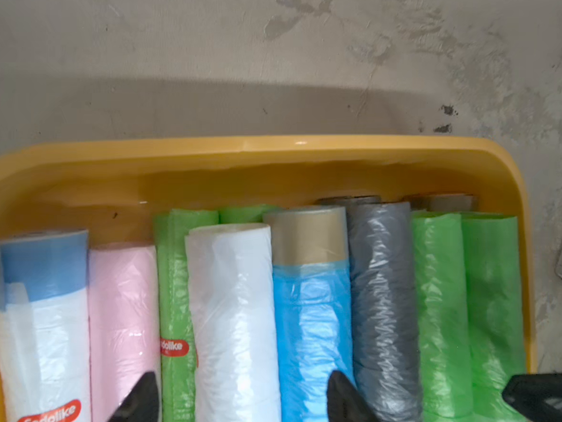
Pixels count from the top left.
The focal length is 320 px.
Question: Distance from the blue roll located at (313,331) to the white roll located at (232,345)?
Answer: About 43 mm.

Question: Find the distance between the labelled roll located at (39,345) and the camera.
Answer: About 142 mm.

Question: Estimate the distance from the camera to the storage box located at (222,143).
Answer: About 152 mm.

Question: depth from camera for the pink roll located at (120,312)
Answer: About 164 mm.

Question: What's the z-distance of the white roll located at (232,345) from the camera?
Answer: About 148 mm.

Question: When you look at this photo, can you tell me which of the two, point (180,75) or point (52,393), is positioned farther away from the camera that took it?
Answer: Point (180,75).

Question: Okay, the blue roll located at (313,331) versus point (135,40): which one's closer to the camera?
Answer: The blue roll located at (313,331).

